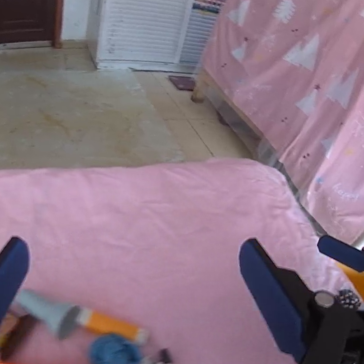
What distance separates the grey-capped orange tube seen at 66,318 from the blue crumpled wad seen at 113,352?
1.7 inches
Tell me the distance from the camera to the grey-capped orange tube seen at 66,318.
6.9 inches
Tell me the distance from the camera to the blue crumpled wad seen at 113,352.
6.5 inches
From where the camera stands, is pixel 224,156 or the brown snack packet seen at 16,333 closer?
the brown snack packet seen at 16,333
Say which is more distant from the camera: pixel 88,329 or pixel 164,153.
pixel 164,153
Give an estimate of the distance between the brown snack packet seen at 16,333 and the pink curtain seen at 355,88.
56.5 inches
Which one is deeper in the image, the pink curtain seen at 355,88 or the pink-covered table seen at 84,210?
the pink curtain
